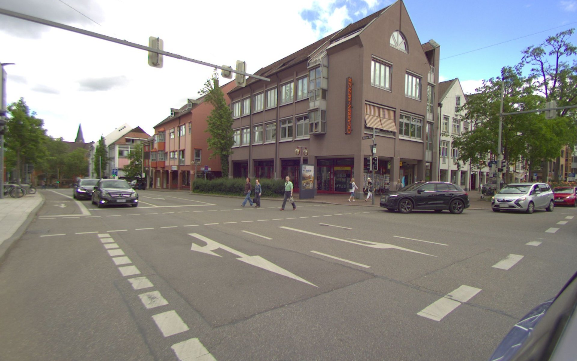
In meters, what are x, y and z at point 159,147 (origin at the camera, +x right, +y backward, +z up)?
(-22.06, -52.56, 4.93)

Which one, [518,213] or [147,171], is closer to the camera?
[518,213]

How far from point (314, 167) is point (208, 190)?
1126 centimetres

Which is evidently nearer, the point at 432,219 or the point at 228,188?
the point at 432,219

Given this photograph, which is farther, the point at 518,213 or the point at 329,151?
the point at 329,151

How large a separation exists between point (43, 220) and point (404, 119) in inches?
987

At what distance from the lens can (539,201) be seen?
53.5 ft

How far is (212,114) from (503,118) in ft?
84.0

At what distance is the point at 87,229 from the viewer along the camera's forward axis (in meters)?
8.29

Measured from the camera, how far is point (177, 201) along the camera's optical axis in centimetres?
1965

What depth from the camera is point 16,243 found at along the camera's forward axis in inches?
246

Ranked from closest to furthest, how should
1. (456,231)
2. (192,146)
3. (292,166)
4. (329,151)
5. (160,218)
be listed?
(456,231) < (160,218) < (329,151) < (292,166) < (192,146)

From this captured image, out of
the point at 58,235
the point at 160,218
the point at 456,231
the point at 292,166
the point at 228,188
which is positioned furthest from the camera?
the point at 292,166

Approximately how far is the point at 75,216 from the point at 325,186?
21.9 metres

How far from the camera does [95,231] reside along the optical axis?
7.94 m

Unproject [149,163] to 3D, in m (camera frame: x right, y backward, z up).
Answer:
(-27.67, -61.06, 2.70)

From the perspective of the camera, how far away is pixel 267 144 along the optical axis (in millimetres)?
32122

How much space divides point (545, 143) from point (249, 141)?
27.3 meters

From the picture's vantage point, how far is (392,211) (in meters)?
15.3

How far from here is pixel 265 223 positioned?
10.1m

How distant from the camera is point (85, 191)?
19.9m

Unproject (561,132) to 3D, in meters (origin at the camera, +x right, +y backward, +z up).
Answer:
(24.83, -26.79, 3.86)

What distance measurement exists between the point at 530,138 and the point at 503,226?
57.1 feet
